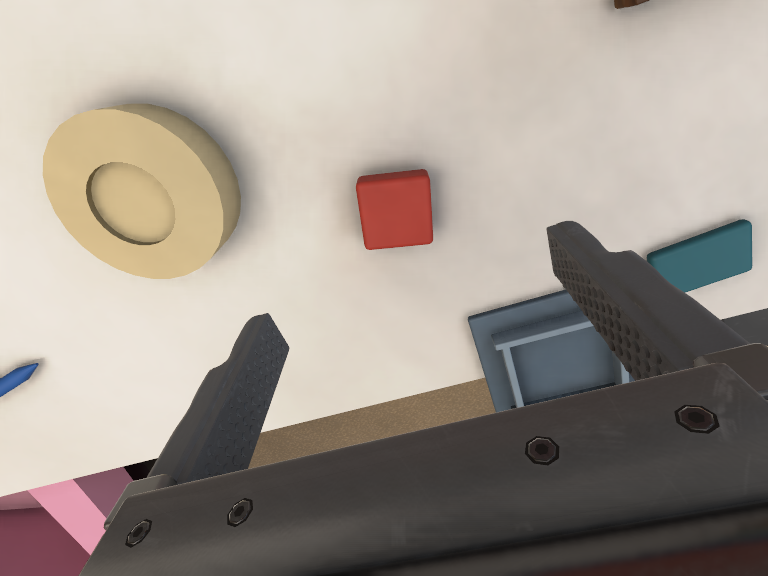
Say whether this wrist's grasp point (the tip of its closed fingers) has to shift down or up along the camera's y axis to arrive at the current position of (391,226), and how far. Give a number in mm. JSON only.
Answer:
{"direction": "up", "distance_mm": 36}

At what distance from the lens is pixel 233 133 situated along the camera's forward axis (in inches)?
8.36

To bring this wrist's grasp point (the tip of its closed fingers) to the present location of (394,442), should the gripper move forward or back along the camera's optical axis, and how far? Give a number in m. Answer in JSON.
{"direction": "back", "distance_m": 0.087}

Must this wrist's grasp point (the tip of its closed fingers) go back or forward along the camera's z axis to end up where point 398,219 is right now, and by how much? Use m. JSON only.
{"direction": "forward", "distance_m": 0.062}

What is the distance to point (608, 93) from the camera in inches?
7.87

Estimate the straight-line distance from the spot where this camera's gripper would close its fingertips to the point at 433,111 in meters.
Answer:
0.109

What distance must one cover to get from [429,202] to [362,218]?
38 mm

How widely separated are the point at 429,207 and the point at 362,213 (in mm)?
37

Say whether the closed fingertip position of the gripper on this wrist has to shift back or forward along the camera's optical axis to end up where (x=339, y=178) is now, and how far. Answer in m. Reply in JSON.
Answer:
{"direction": "forward", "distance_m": 0.069}

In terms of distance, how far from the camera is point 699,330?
8.0 centimetres

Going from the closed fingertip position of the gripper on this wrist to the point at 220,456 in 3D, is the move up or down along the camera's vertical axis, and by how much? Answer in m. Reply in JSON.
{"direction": "down", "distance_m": 0.045}

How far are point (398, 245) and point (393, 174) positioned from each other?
0.129 feet

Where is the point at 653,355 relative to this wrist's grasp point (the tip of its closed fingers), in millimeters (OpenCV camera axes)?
(48, 12, -72)

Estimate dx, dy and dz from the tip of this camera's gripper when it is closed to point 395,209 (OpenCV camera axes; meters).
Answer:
(-0.002, -0.045, 0.060)

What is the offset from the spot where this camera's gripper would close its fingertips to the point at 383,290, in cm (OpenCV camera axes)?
(-0.9, 0.0, 10.6)

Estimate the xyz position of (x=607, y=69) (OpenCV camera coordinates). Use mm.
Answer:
(111, -108, 195)

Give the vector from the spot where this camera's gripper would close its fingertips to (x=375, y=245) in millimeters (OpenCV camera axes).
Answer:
(-13, -26, 70)

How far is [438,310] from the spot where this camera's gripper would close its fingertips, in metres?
0.118

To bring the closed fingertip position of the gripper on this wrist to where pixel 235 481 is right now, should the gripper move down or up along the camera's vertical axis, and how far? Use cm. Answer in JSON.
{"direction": "down", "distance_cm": 3.4}

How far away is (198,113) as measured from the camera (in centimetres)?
20.8
